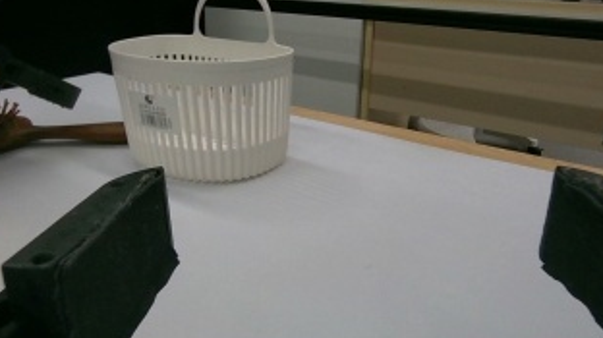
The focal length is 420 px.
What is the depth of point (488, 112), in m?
1.413
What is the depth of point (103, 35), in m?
1.525
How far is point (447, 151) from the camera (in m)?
0.428
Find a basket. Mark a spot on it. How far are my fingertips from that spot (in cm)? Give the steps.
Where the fingertips would meet: at (352, 182), depth ≈ 11.2 cm
Basket: at (201, 85), depth ≈ 30.7 cm
Ahead = object depth − fingertip depth = 30.7 − 11.2 = 19.5 cm
Right of the fingertips ≈ -9.5 cm
Down from the fingertips ≈ -5.9 cm
Total distance = √(ahead² + right² + down²) = √(19.5² + (-9.5)² + (-5.9)²) = 22.5 cm
